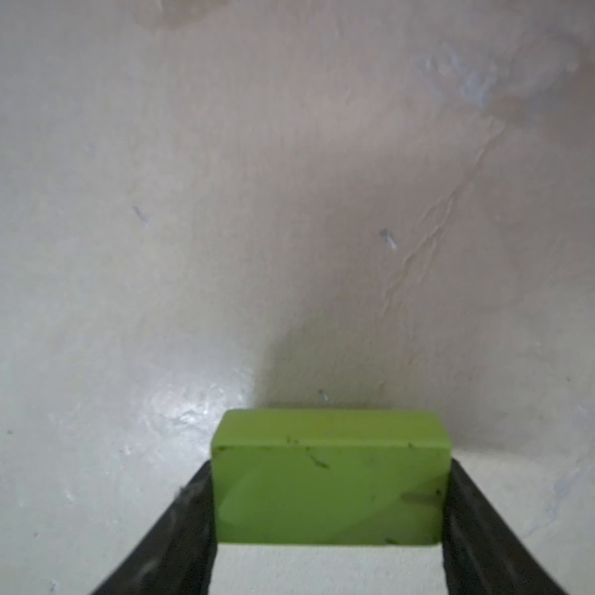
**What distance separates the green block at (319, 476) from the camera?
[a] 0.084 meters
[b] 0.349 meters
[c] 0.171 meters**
[a] 0.084 meters

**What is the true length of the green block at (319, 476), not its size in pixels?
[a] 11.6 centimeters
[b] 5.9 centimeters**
[b] 5.9 centimeters

